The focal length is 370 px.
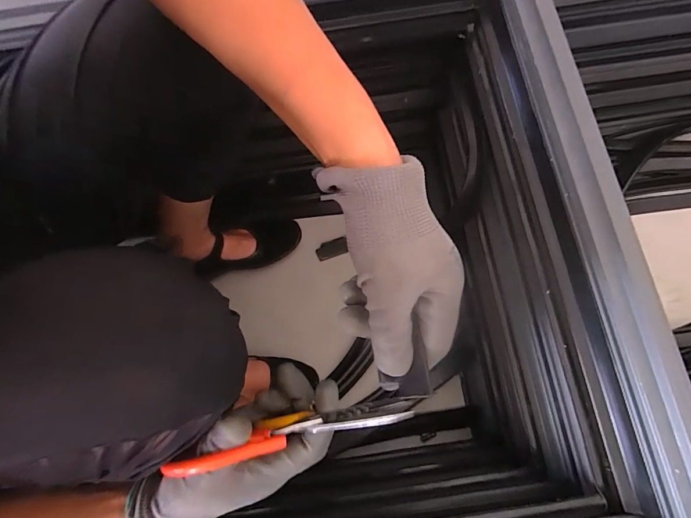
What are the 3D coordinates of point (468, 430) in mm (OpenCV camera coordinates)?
(203, 283, 615)

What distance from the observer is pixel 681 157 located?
695 millimetres

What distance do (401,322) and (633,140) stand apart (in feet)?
2.481

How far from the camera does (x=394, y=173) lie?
19.8 centimetres

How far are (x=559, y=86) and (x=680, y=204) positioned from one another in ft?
1.891

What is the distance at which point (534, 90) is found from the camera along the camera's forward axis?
36.8 cm

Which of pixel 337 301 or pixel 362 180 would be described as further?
pixel 337 301

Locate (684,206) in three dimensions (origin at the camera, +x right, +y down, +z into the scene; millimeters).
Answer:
(646, -100, 710)

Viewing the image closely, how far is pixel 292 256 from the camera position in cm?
69.8

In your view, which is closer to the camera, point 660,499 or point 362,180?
point 362,180

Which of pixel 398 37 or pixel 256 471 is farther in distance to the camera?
pixel 398 37

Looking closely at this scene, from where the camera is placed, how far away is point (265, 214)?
0.696 meters

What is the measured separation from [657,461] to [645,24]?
552mm

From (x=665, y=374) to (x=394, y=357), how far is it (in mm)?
220

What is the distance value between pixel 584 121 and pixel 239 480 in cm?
40.2

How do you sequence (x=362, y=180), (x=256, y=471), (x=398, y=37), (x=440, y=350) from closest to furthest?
(x=362, y=180) < (x=440, y=350) < (x=256, y=471) < (x=398, y=37)

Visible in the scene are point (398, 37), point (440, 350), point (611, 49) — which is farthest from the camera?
point (611, 49)

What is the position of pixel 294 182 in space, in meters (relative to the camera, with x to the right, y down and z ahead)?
(-0.099, -0.147, 0.718)

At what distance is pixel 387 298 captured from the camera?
20.8cm

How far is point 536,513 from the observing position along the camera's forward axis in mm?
315

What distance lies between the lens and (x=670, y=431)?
27.3 centimetres

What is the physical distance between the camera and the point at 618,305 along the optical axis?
302 mm

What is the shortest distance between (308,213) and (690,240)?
0.721 m
